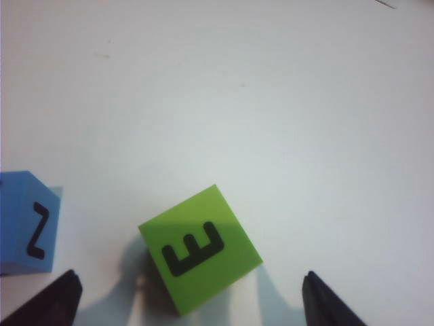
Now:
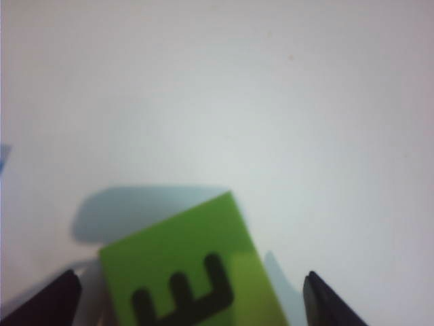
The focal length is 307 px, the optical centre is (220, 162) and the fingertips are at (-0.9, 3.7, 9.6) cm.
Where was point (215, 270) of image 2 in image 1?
[211, 231]
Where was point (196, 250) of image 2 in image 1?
[198, 221]
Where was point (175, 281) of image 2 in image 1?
[187, 239]
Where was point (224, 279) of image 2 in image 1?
[216, 235]
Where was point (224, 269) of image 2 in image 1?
[216, 229]
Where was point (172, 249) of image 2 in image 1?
[182, 222]
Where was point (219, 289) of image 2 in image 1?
[214, 241]
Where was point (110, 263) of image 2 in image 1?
[147, 232]
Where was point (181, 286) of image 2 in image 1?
[191, 242]
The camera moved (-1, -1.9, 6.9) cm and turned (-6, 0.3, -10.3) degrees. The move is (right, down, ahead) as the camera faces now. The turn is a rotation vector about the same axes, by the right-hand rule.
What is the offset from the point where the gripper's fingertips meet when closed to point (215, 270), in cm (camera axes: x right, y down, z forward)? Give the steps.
Same point in image 1: (211, 231)
Lens distortion: small
With the camera's turn undone = (211, 231) rotated by (6, -0.3, 10.3) degrees = (200, 195)
Disparity in y = 195 - 270 = -75 px
Pixels from centre = 195 - 162 = 33 px
Depth = (focal length × move down - pixels from centre × move ahead) / disparity = (307 × (-1.9) - 33 × 6.9) / (-75) = (-583.3 - 227.7) / (-75) = -811 / (-75) = 10.8 cm
Right of the camera = (x - centre x) × depth / focal length = (215 - 220) × 10.8 / 307 = -0.2 cm
Down from the camera = (y - centre y) × depth / focal length = (270 - 162) × 10.8 / 307 = 3.8 cm
Offset = (right, down, depth) - fingertips = (-0.2, 3.8, 10.8) - (-0.9, 3.7, 9.6) = (0.7, 0.1, 1.2) cm
Would the fingertips close on that exact spot? maybe
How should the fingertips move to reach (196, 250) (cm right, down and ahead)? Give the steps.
Same point in image 1: (198, 221)
Lens distortion: small
With the camera's turn undone = (198, 221) rotated by (6, -0.3, 10.3) degrees = (189, 183)
Disparity in y = 183 - 250 = -67 px
Pixels from centre = 183 - 162 = 21 px
Depth = (focal length × move down - pixels from centre × move ahead) / disparity = (307 × (-1.9) - 21 × 6.9) / (-67) = (-583.3 - 144.9) / (-67) = -728.2 / (-67) = 10.9 cm
Right of the camera = (x - centre x) × depth / focal length = (196 - 220) × 10.9 / 307 = -0.9 cm
Down from the camera = (y - centre y) × depth / focal length = (250 - 162) × 10.9 / 307 = 3.1 cm
Offset = (right, down, depth) - fingertips = (-0.9, 3.1, 10.9) - (-0.9, 3.7, 9.6) = (0.0, -0.6, 1.3) cm
Would the fingertips close on that exact spot? maybe
